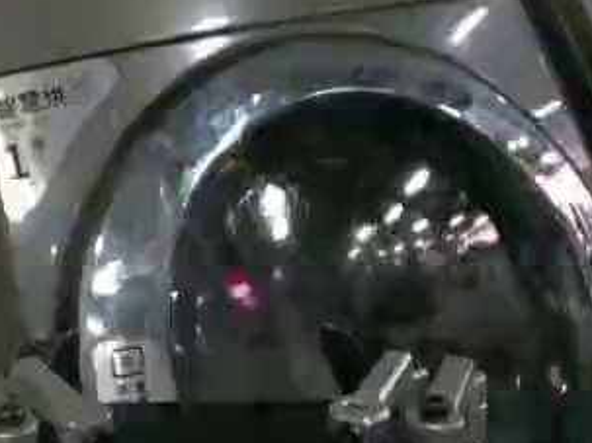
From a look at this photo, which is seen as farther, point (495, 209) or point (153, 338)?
point (495, 209)

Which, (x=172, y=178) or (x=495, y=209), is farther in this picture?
(x=495, y=209)

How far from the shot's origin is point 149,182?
0.53 meters

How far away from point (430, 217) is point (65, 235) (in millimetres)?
378

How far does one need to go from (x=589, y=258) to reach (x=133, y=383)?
45.5 cm

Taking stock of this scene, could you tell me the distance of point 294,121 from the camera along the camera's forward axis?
0.61 metres

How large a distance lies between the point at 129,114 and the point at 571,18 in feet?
1.88

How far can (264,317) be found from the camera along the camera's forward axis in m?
0.61

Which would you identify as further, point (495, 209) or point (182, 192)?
point (495, 209)

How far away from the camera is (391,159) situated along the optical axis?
689mm

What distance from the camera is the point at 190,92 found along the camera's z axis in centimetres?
57.2

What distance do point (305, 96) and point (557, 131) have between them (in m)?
0.32

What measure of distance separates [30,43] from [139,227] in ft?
0.67

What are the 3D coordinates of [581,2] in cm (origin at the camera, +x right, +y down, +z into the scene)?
(33.3, -26.2, 82.8)

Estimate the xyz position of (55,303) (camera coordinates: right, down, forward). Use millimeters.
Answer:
(-198, 68, 510)

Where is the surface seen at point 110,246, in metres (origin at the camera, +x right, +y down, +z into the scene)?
(-0.150, 0.021, 0.505)

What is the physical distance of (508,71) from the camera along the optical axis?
2.450 feet

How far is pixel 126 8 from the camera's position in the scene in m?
0.59

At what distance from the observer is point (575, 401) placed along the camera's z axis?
65.7 centimetres

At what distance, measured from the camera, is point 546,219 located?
27.32 inches

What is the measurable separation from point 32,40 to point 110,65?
0.07 meters
